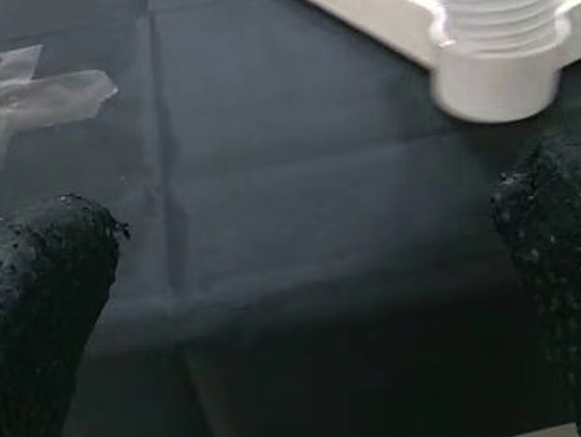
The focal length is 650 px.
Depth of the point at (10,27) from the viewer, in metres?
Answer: 0.439
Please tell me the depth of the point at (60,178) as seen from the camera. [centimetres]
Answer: 29.6
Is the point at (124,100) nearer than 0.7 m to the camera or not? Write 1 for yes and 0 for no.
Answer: 1
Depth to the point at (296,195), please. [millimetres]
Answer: 270
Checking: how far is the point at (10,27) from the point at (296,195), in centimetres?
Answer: 29.1
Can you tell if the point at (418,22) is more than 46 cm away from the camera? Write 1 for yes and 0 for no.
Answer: 0
